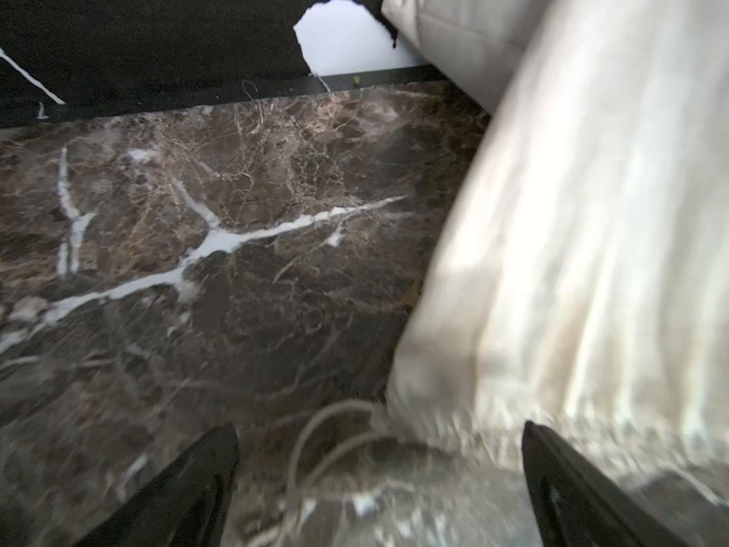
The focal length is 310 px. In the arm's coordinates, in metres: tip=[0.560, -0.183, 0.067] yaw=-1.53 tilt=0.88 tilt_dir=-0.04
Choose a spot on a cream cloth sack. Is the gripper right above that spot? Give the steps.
Cream cloth sack: at (602, 314)
Going straight down, the gripper lands at: (367, 429)
Gap right in the image ~ 0.085 m
Gap up in the image ~ 0.039 m
Image right, in the arm's axes = (cos(yaw), sin(yaw)) = (cos(-1.53), sin(-1.53)) = (0.041, -0.999)
Image up, in the arm's axes = (-sin(yaw), cos(yaw)) = (0.999, 0.041)
Move = gap right * image right + gap up * image up = 0.085 * (0.041, -0.999) + 0.039 * (0.999, 0.041) = (0.042, -0.083) m
Target = tip + move = (0.560, -0.183) + (0.042, -0.083) = (0.602, -0.266) m
Length of the move = sqrt(0.042**2 + (-0.083)**2) = 0.093 m
Lined up (within 0.02 m)? 0.093 >= 0.02, so no
